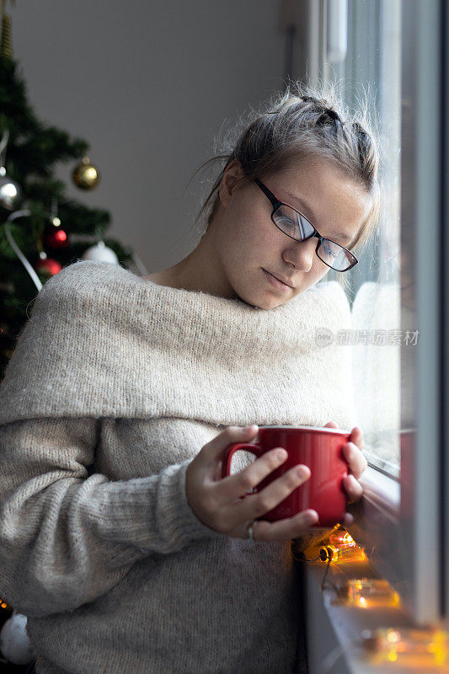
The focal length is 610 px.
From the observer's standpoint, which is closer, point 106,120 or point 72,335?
point 72,335

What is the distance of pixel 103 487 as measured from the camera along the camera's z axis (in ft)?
2.35

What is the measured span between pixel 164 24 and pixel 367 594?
2433mm

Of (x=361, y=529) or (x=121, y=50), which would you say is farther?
(x=121, y=50)

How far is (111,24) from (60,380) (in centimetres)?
217

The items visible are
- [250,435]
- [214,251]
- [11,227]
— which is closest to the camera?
[250,435]

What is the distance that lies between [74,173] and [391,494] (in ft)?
5.26

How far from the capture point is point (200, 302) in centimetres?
82

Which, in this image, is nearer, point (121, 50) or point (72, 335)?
point (72, 335)

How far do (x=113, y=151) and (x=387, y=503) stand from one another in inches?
86.5

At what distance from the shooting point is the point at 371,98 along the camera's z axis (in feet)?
3.27

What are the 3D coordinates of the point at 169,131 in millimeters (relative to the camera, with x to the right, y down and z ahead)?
(-222, -833, 2457)

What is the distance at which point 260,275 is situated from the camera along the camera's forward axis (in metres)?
0.82

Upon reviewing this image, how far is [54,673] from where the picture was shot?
0.75 m

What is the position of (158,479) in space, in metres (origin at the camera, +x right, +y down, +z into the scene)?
(-0.07, 0.16, 0.67)

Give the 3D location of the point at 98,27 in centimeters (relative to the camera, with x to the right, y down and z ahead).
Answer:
(-51, -126, 246)

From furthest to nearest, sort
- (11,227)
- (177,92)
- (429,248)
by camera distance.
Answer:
(177,92), (11,227), (429,248)

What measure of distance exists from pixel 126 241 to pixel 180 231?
0.74 ft

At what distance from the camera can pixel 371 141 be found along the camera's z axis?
0.87 m

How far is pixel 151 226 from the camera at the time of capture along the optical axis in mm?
2477

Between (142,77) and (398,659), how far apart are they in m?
2.43

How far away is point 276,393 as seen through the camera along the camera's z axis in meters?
0.82

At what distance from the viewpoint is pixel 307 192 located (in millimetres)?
777
